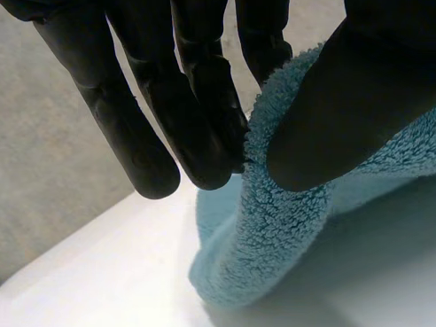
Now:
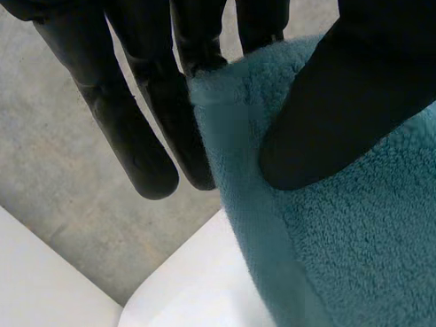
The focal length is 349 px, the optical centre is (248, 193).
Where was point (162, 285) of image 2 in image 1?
[28, 277]
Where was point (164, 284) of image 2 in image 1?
[30, 276]
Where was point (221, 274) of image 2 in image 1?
[64, 274]
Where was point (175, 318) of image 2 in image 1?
[29, 299]
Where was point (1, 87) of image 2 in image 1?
out of view
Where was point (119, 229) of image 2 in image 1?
[1, 231]
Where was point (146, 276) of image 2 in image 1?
[20, 268]
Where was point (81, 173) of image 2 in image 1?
out of view
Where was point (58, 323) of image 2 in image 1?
out of view
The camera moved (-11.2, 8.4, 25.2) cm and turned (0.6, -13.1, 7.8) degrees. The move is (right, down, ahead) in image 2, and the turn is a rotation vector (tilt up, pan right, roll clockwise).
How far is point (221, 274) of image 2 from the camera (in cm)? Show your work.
In image 1: (64, 274)
Lens distortion: small
Corrected for the turn = (64, 274) rotated by (-0.6, 13.1, -7.8) degrees = (167, 288)
Disparity in x = 167 - 221 = -54 px
Pixels from centre = 167 - 248 = -81 px
Depth = (focal length * move right - pixels from centre * move ahead) / disparity = (349 * (-11.2) - (-81) * 25.2) / (-54) = (-3908.8 - (-2041.2)) / (-54) = -1867.6 / (-54) = 34.6 cm
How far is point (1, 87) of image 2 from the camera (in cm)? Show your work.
In image 1: out of view, so can't triangulate
Depth by eye ~ 44.4 cm
